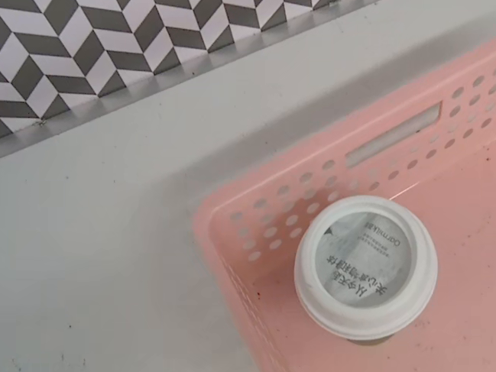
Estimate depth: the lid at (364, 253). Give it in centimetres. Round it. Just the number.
27
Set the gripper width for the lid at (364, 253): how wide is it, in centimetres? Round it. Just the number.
7
